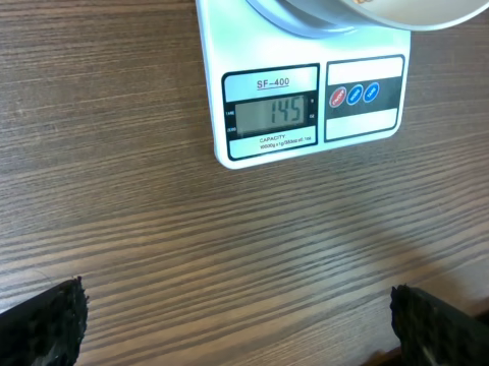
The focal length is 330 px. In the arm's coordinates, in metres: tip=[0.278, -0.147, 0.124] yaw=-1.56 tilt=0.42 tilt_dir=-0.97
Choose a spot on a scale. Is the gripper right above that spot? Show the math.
Scale: at (306, 75)
Spot straight below the gripper: (172, 189)
Gap right in the image ~ 0.085 m
Gap up in the image ~ 0.074 m
Image right, in the arm's axes = (cos(yaw), sin(yaw)) = (cos(-1.56), sin(-1.56)) = (0.011, -1.000)
Image up, in the arm's axes = (-sin(yaw), cos(yaw)) = (1.000, 0.011)
Move = gap right * image right + gap up * image up = 0.085 * (0.011, -1.000) + 0.074 * (1.000, 0.011) = (0.075, -0.084) m
Target = tip + move = (0.278, -0.147) + (0.075, -0.084) = (0.353, -0.231) m
Distance to move = sqrt(0.075**2 + (-0.084)**2) = 0.113 m
Lined up (within 0.02 m)? 0.113 >= 0.02, so no
